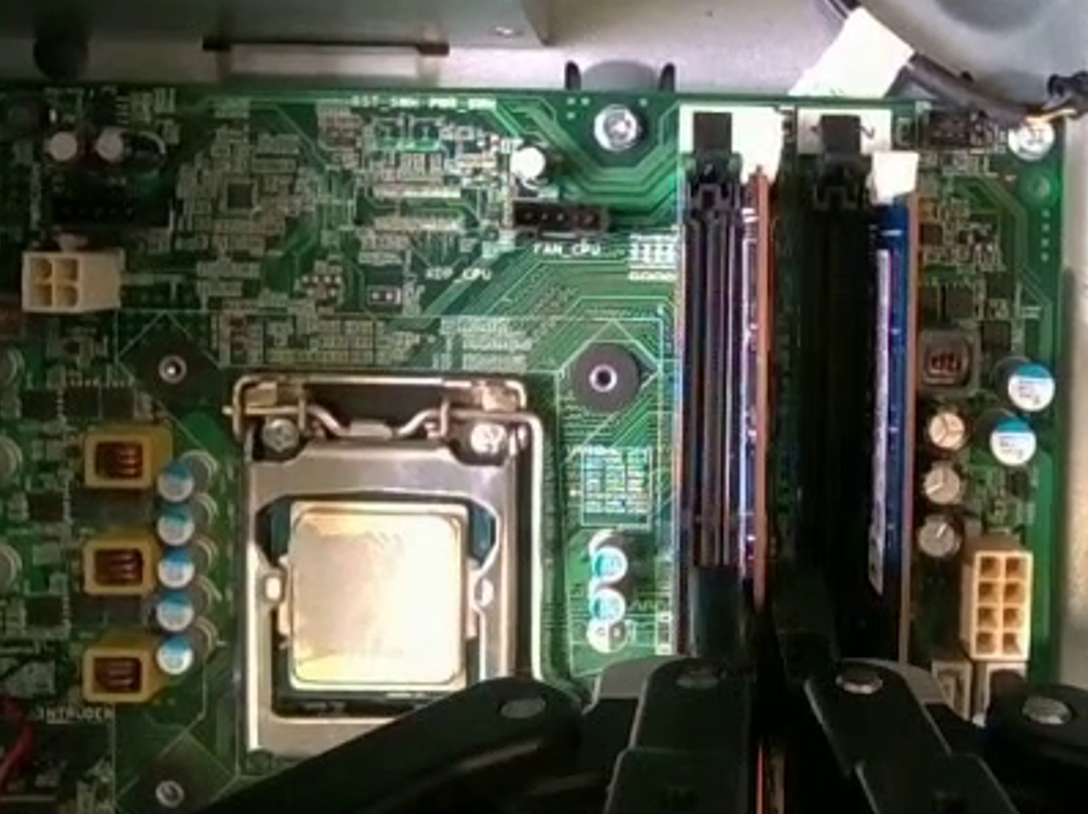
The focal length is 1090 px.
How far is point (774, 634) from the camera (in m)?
0.143
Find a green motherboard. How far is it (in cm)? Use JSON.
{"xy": [239, 420], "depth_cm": 18.5}
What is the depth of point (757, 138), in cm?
17.0
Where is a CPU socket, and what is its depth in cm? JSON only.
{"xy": [390, 483], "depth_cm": 18.4}
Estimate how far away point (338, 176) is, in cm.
18.7
